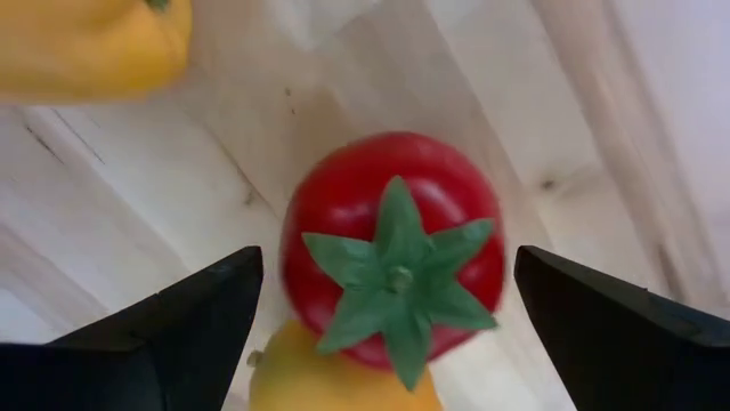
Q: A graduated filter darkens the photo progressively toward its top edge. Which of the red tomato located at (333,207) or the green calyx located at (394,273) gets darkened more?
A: the red tomato
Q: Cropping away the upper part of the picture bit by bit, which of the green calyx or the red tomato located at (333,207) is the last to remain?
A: the green calyx
